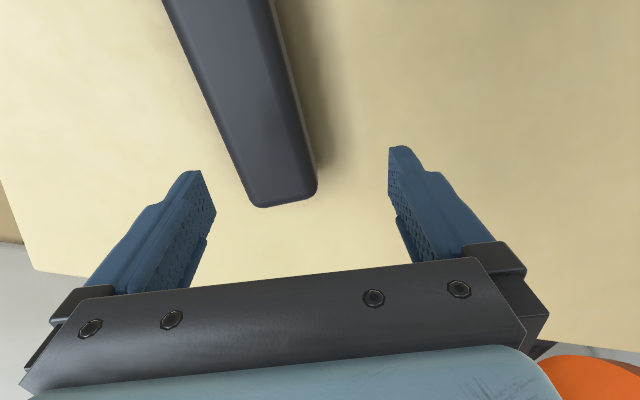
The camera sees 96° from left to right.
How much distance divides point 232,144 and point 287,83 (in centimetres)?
5.8

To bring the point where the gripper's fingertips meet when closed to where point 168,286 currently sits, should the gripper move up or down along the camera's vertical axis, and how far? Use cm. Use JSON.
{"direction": "down", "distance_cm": 4.1}

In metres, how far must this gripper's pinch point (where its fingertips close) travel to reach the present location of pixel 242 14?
0.100

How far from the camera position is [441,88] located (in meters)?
0.238

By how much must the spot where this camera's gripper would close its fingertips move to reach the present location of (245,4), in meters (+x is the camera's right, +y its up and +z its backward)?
(-0.030, 0.099, -0.007)

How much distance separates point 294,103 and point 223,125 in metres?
0.051

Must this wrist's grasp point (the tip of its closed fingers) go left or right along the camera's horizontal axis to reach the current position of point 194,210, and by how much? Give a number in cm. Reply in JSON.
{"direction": "left", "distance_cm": 4.6}

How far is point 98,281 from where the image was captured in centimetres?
8.7

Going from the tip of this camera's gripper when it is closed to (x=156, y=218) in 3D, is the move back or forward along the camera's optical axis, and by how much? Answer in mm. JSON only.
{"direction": "back", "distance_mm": 41}

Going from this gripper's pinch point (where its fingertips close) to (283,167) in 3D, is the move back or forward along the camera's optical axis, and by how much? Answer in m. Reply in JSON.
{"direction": "forward", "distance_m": 0.064}

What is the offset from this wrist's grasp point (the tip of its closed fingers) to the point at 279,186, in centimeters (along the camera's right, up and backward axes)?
(-2.0, 0.1, -7.3)

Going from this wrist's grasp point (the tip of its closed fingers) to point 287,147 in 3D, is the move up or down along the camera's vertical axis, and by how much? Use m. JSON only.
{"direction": "up", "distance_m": 0.028}

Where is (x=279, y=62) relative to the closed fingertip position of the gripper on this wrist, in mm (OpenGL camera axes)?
(-14, 76, -28)

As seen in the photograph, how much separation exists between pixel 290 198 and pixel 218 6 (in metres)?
0.133

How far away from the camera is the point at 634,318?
0.443 m

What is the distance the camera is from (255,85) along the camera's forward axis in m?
0.183

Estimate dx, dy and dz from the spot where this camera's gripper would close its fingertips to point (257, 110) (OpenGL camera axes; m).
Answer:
(-0.030, 0.050, -0.040)

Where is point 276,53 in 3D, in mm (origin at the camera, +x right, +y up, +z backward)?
(-27, 90, -178)

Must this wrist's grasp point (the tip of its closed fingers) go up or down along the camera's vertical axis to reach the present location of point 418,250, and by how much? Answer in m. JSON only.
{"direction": "down", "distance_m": 0.030}

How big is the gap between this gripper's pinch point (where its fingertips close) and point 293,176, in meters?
0.070
